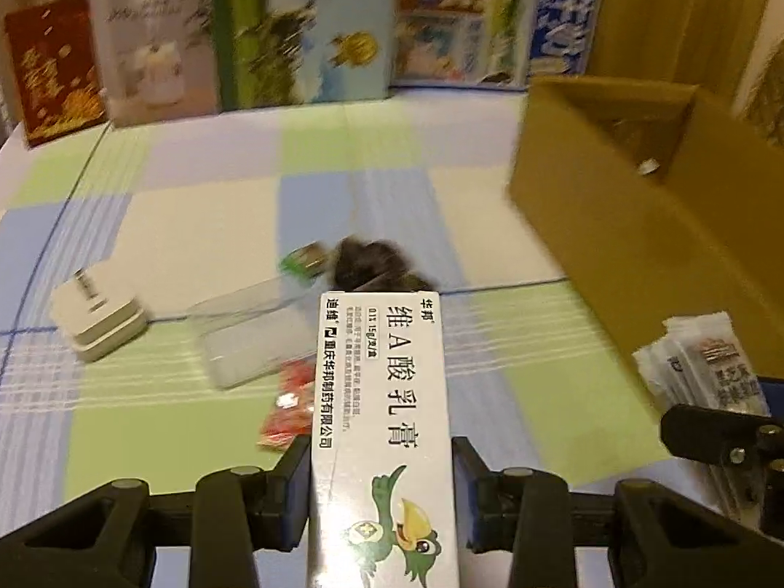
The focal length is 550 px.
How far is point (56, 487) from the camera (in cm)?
28.0
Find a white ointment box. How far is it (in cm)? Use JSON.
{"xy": [380, 428], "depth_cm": 14.7}
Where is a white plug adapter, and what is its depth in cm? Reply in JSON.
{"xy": [100, 312], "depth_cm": 34.7}
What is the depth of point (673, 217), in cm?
29.3
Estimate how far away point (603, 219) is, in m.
0.366
